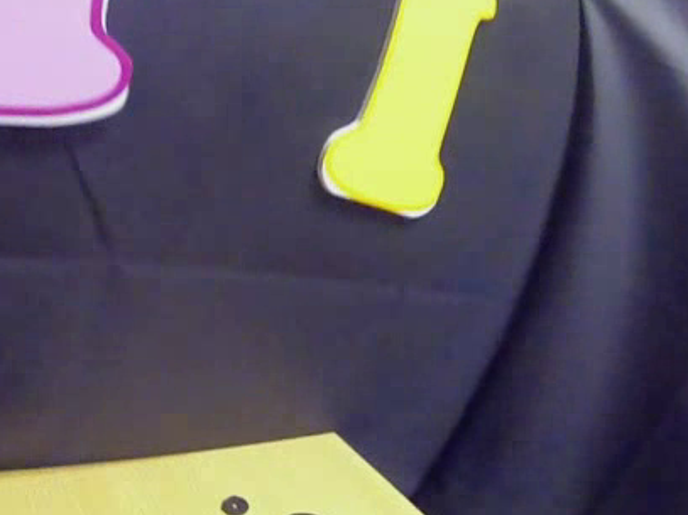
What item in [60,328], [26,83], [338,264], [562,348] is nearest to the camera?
[26,83]

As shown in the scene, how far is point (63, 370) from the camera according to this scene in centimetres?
31.8

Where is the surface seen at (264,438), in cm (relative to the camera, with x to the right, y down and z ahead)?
(-7.3, 20.0, 50.0)

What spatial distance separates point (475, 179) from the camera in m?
0.49

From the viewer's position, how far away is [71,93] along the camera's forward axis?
236 millimetres

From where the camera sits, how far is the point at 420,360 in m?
0.57

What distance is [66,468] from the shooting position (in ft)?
1.23

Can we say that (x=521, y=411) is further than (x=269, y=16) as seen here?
Yes

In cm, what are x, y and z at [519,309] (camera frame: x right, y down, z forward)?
(22.8, 6.1, 67.1)

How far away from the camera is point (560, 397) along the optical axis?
63.8 cm

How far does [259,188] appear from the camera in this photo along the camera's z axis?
1.134ft

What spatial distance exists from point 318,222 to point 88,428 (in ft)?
0.82

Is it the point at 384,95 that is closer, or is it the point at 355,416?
the point at 384,95

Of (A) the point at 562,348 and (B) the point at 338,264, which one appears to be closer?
(B) the point at 338,264

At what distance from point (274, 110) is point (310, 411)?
1.070ft

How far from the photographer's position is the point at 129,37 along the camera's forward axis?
9.70 inches

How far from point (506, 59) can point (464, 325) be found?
1.045 ft

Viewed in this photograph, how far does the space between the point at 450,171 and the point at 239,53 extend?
229mm

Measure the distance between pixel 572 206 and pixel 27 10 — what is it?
0.58 m

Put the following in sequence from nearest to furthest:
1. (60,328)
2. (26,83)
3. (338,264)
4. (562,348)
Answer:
(26,83), (60,328), (338,264), (562,348)

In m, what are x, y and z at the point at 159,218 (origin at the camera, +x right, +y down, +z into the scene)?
(-0.107, -0.028, 0.308)

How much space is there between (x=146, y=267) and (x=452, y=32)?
318mm

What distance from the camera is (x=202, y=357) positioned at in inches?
15.29
